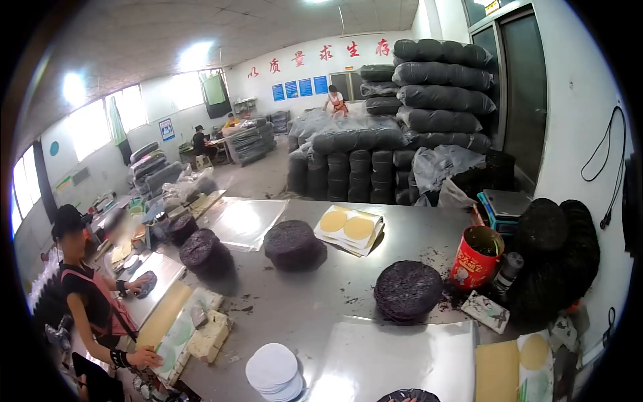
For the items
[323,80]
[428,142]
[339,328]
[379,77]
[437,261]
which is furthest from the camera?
[323,80]

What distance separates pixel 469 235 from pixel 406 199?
1.166m

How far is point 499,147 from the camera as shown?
42.17 inches

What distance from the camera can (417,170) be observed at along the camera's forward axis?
4.599ft

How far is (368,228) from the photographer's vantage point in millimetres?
894

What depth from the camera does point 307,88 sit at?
6.181 metres

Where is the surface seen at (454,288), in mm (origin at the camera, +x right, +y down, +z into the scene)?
(460, 298, 585)

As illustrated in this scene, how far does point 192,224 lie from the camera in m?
1.086

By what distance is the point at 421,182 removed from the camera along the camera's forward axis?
1362mm

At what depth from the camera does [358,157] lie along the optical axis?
178.3 cm

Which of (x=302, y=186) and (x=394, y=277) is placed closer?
(x=394, y=277)

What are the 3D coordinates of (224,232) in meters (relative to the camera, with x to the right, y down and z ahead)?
(-0.610, 0.170, 1.123)

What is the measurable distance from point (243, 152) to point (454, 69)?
13.405 ft

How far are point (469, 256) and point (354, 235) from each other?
493 millimetres

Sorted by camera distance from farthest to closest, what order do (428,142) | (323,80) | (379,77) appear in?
(323,80), (379,77), (428,142)

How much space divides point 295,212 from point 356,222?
15.94 inches

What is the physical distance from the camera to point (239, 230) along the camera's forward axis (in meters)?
1.151

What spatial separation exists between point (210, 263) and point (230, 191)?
3.168 ft

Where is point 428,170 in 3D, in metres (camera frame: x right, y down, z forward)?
(0.737, -0.247, 1.339)

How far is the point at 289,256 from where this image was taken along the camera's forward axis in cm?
74.4

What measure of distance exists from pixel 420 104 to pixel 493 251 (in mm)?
1238

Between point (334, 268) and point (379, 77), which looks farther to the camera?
point (379, 77)

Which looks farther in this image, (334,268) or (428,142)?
(428,142)
